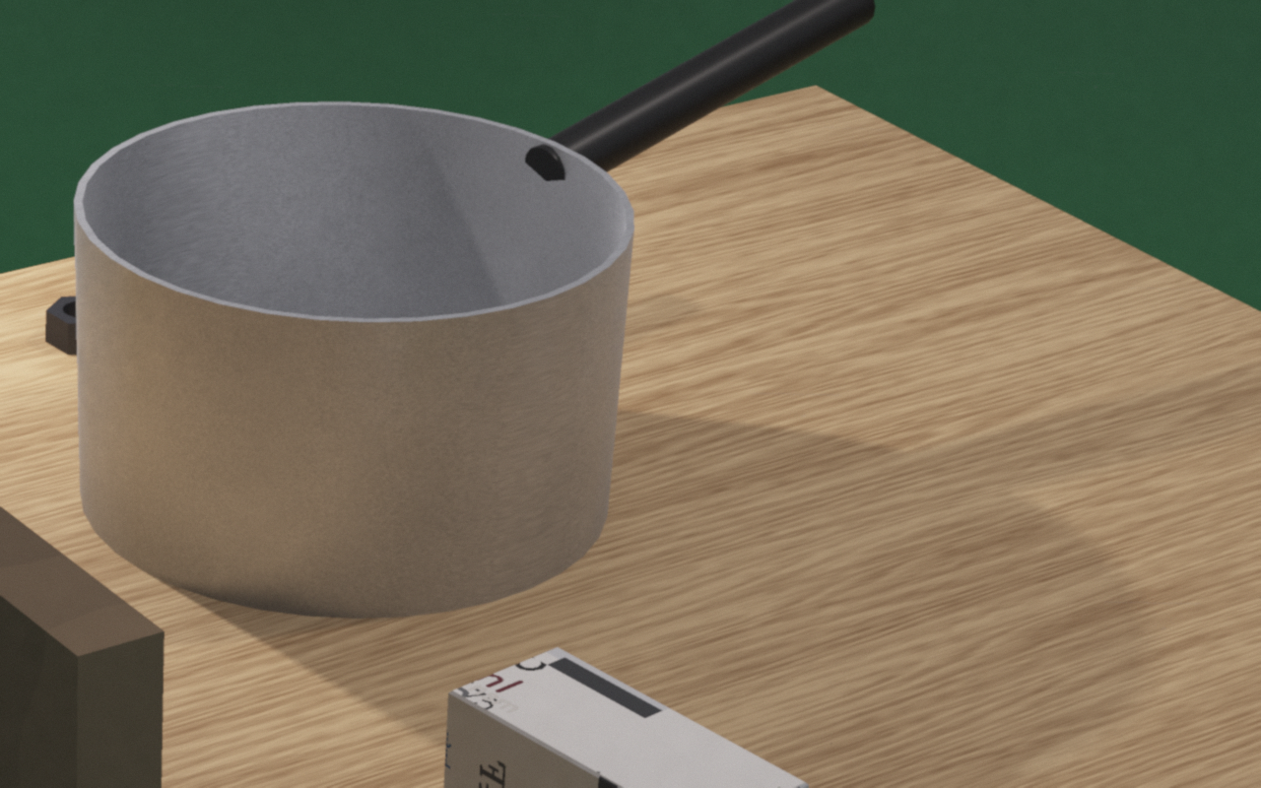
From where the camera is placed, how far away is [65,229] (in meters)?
3.668

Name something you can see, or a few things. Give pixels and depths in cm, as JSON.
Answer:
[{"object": "pot", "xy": [372, 409], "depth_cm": 154.0}]

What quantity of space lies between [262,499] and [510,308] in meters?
0.109

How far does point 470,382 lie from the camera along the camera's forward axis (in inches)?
60.91

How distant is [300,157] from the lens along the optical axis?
1.707 m

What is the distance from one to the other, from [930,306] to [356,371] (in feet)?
1.258

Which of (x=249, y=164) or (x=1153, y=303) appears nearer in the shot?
(x=249, y=164)

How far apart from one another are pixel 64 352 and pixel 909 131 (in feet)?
7.453

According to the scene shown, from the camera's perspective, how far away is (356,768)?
1.483m

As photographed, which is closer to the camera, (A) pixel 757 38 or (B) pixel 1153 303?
(A) pixel 757 38

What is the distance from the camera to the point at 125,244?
65.64 inches

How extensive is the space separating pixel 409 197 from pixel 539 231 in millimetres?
56

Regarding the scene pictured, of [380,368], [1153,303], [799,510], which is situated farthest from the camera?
[1153,303]

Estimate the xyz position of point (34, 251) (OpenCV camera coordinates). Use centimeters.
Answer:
(-47.7, -11.4, 362.4)

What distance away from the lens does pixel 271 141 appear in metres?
1.700

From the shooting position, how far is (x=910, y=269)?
1.883 m

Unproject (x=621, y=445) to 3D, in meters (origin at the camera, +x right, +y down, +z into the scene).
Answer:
(-0.004, 0.020, 1.714)

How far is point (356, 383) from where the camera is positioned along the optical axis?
1.535 metres
